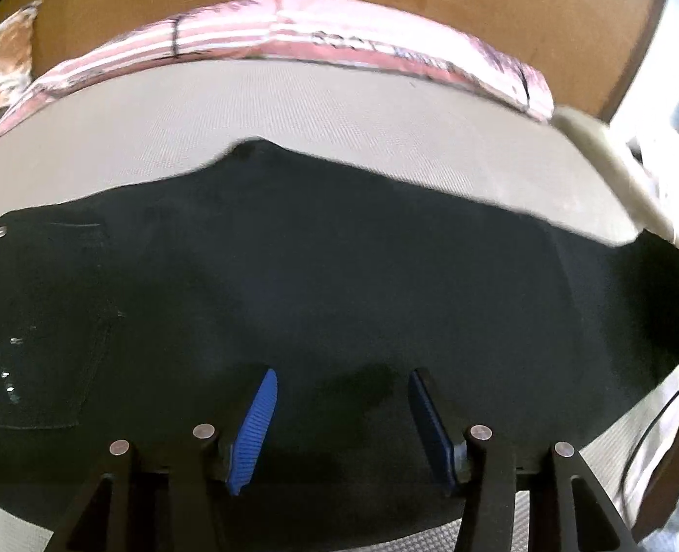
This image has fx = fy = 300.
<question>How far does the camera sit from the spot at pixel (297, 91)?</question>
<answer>282 mm</answer>
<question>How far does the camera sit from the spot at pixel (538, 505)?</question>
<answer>47 mm</answer>
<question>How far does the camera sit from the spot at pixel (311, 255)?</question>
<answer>159 mm</answer>
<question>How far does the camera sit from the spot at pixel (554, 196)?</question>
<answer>288 mm</answer>
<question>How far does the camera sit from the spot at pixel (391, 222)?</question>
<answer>186 mm</answer>
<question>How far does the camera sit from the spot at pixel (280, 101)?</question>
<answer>264 mm</answer>
